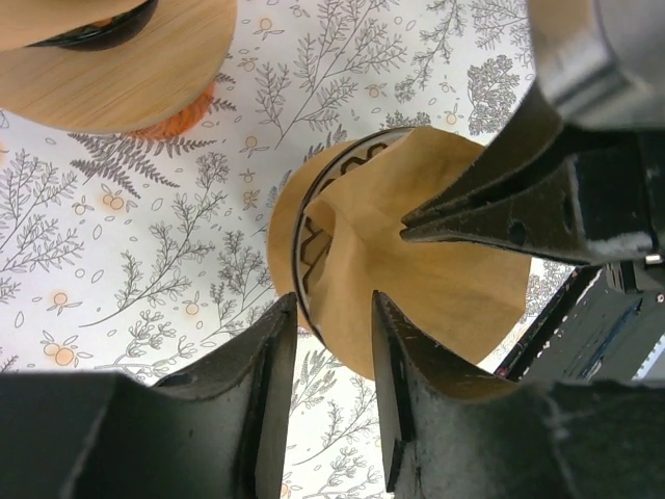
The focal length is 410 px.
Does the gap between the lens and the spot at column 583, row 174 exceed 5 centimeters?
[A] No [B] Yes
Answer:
[B] Yes
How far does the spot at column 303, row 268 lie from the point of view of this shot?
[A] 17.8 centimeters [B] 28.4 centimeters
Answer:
[A] 17.8 centimeters
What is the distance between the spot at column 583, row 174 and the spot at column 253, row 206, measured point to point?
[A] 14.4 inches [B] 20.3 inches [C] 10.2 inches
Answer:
[C] 10.2 inches
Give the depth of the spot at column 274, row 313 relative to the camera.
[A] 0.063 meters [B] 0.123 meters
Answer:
[B] 0.123 meters
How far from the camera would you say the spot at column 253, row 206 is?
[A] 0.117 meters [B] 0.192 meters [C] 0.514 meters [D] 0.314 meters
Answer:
[D] 0.314 meters
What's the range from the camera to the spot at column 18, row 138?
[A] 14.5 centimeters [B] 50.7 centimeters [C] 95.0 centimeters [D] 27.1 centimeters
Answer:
[D] 27.1 centimeters
